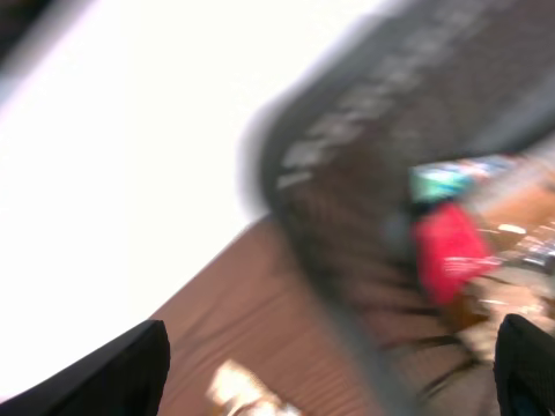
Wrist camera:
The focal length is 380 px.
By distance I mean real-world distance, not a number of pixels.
Going straight from the spot at pixel (100, 169) to the spot at pixel (342, 231) covers 33 centimeters.
Going straight from the spot at pixel (126, 296) to the spot at pixel (120, 125) covers 32 centimeters.
Going straight from the spot at pixel (223, 160) to the spot at pixel (241, 269) covers 20 centimeters.
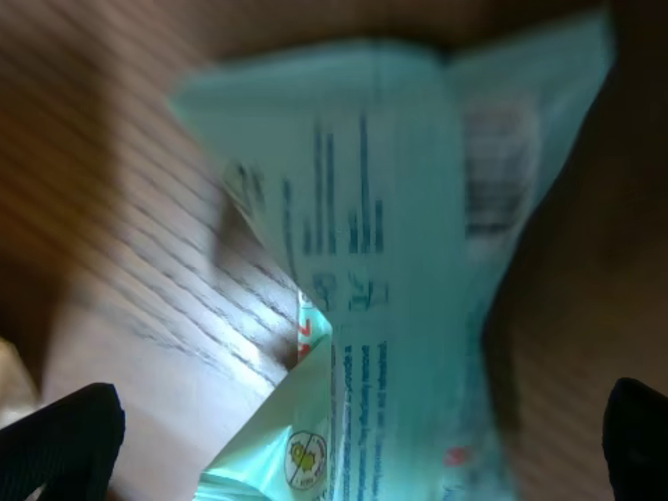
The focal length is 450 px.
Going straight from the spot at pixel (260, 263) to the spot at pixel (393, 334) covers 6 centimeters.
Going straight from the spot at pixel (574, 116) to the spot at pixel (636, 279) covers 6 centimeters.
Going straight from the spot at pixel (242, 227) to the spot at pixel (137, 241) covers 3 centimeters.
